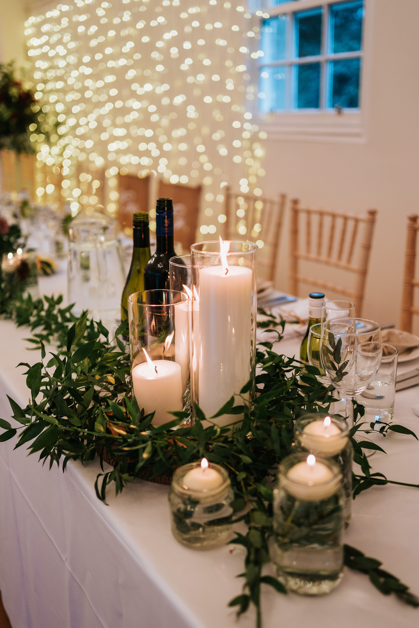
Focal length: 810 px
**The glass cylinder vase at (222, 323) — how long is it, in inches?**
11.1 in

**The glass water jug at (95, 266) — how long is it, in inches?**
10.2 in

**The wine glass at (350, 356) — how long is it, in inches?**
7.0 in

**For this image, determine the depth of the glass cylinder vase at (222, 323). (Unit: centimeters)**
124.8 cm

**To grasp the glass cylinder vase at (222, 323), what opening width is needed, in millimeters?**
97 mm

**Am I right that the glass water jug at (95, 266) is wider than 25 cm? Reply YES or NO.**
NO

